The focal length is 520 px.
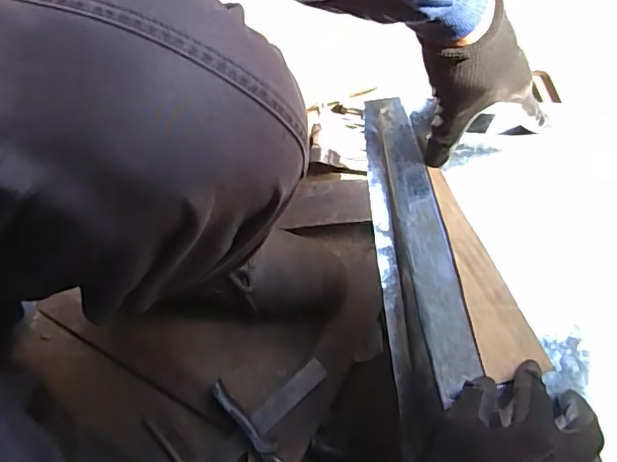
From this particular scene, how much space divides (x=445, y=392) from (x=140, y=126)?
31.8 centimetres

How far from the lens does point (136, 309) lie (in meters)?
0.329

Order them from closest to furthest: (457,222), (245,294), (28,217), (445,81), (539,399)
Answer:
(28,217) < (539,399) < (445,81) < (457,222) < (245,294)

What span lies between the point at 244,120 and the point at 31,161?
0.301ft

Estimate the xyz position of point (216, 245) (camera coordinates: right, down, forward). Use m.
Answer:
(-0.049, 0.008, 0.276)

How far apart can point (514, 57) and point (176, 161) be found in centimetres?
29.6

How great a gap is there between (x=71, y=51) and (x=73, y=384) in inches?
23.01

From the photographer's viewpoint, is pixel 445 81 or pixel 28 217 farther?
pixel 445 81

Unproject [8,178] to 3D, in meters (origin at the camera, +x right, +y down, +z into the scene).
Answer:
(-0.130, -0.023, 0.227)

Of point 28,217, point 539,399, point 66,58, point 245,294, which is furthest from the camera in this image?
point 245,294

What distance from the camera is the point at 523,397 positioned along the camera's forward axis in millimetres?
361

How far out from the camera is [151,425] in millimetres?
655

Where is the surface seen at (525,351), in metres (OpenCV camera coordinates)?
(0.175, 0.097, 0.416)

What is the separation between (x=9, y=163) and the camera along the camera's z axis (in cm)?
22.7

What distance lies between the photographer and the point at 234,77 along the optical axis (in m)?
0.220

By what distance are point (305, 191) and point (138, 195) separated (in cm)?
50.6

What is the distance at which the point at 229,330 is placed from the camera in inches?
27.03

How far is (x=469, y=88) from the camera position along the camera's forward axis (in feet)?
1.292

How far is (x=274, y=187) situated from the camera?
0.253m

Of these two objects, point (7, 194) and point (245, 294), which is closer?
point (7, 194)

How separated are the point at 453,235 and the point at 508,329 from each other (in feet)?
0.294

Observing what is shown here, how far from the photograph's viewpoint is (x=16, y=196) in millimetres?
228

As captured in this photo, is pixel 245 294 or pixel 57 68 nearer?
pixel 57 68
